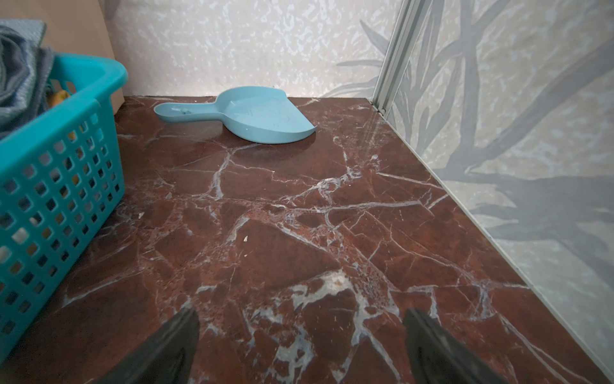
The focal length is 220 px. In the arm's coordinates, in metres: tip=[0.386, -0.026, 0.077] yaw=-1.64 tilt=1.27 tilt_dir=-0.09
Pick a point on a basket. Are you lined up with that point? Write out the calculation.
Basket: pixel (60, 164)
Spot straight below the gripper: (294, 355)
Error right in the picture ≈ -0.148 m
Error up in the picture ≈ 0.069 m
Picture right, in the arm's axes = (cos(yaw), sin(yaw)) = (cos(-1.64), sin(-1.64)) = (-0.069, -0.998)
Picture up, in the arm's axes = (-sin(yaw), cos(yaw)) = (0.998, -0.069)
Move = error right · picture right + error up · picture up = -0.148 · (-0.069, -0.998) + 0.069 · (0.998, -0.069) = (0.079, 0.143) m
Goal = tip + move = (0.386, -0.026) + (0.079, 0.143) = (0.465, 0.117) m
Length of the move = √(0.079² + 0.143²) = 0.163 m
Lined up (within 0.02 m)? 0.163 ≥ 0.02, so no
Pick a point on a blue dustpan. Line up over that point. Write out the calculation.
Blue dustpan: pixel (256, 112)
Spot straight below the gripper: (294, 355)
Error right in the picture ≈ -0.070 m
Error up in the picture ≈ 0.294 m
Picture right, in the arm's axes = (cos(yaw), sin(yaw)) = (cos(-1.64), sin(-1.64)) = (-0.069, -0.998)
Picture up, in the arm's axes = (-sin(yaw), cos(yaw)) = (0.998, -0.069)
Move = error right · picture right + error up · picture up = -0.070 · (-0.069, -0.998) + 0.294 · (0.998, -0.069) = (0.298, 0.050) m
Goal = tip + move = (0.386, -0.026) + (0.298, 0.050) = (0.684, 0.024) m
Length of the move = √(0.298² + 0.050²) = 0.302 m
Lined up before moving (within 0.02 m)? 0.302 ≥ 0.02, so no
